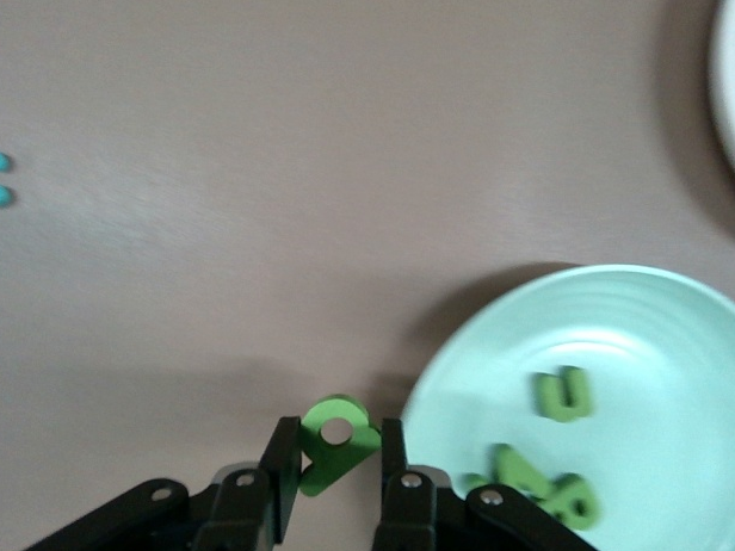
Query: So how far away from us is pixel (50, 103) in this picture?
A) 5.1 centimetres B) 20.3 centimetres C) 2.5 centimetres D) 10.1 centimetres
Result: B
Query: So how far away from us is pixel (156, 309) in this picture?
A) 43.1 centimetres B) 21.0 centimetres C) 5.0 centimetres D) 10.2 centimetres
Result: B
Query: So how far away from us is pixel (196, 288) in this picture?
A) 51.5 centimetres B) 33.0 centimetres C) 13.5 centimetres D) 21.1 centimetres
Result: D
Query: So how far away from us is pixel (433, 334) in this picture?
A) 11.8 centimetres B) 22.2 centimetres
Result: B
Query: So how far away from us is pixel (304, 288) in this picture?
A) 21.6 centimetres B) 12.4 centimetres
Result: A
